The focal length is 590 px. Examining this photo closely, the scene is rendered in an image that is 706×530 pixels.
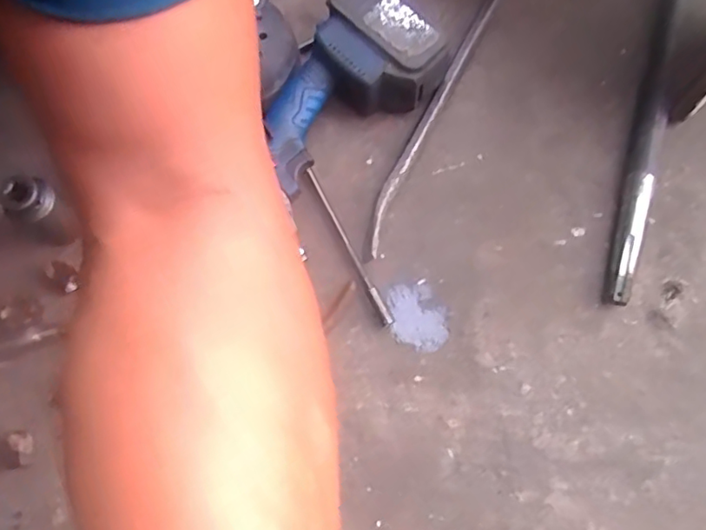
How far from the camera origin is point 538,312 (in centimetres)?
51.9

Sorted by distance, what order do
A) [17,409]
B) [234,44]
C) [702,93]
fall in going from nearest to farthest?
1. [234,44]
2. [17,409]
3. [702,93]

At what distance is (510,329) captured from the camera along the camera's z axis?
51.2 cm

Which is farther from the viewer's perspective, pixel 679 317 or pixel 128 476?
pixel 679 317

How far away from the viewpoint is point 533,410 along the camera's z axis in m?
0.499

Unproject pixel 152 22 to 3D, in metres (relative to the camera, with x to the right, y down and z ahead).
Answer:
(-0.057, -0.069, 0.167)

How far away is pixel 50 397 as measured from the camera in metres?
0.493

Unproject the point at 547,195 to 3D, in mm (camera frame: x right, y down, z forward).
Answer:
(183, -66, 552)

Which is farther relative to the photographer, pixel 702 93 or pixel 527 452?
pixel 702 93

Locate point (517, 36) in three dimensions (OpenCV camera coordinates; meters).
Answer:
(0.174, -0.240, 0.617)

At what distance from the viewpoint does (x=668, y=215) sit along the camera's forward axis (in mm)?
550

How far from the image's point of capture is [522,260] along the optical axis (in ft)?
1.756

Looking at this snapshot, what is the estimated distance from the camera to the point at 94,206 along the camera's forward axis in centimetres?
18.8

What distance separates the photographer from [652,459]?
0.488m

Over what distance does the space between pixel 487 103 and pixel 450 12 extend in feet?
0.330

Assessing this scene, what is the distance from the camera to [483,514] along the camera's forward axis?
48.3cm

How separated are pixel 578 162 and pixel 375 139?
0.196 metres

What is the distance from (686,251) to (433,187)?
0.776 feet

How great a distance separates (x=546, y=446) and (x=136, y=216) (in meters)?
0.419

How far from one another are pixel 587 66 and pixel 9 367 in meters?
0.603

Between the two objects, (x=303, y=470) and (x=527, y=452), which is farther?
(x=527, y=452)

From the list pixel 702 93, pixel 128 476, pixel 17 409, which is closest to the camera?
pixel 128 476

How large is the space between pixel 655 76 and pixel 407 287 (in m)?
0.339
